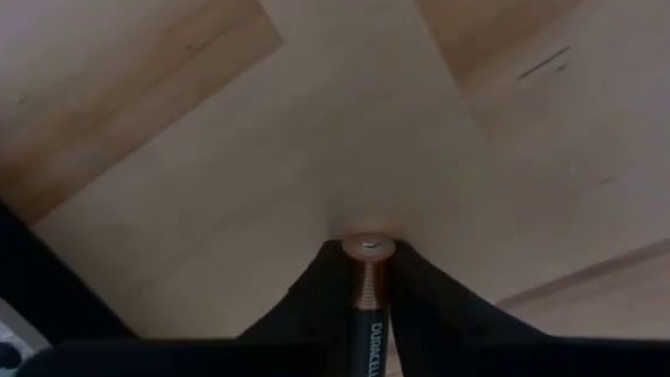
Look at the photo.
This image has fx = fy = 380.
Query: Using depth, how far is pixel (233, 266) from pixel (138, 123)? (Unit: millimeters) Number only.
Result: 48
Query: how far away is pixel (106, 289) from pixel (258, 50)
(Unit: millimeters) Number only.
Result: 94
Query: What's the distance between pixel (546, 304) and pixel (449, 45)? (Unit: millimeters) Number only.
Result: 77
Query: What is the depth value of pixel (528, 123)? (Unit: millimeters) Number only.
Result: 88
Query: Is it pixel (546, 304) or pixel (449, 45) that's farther from the camera?
Result: pixel (546, 304)
Query: Looking at this photo, what's the depth of pixel (233, 266)? (Unit: millimeters) Number only.
Result: 113
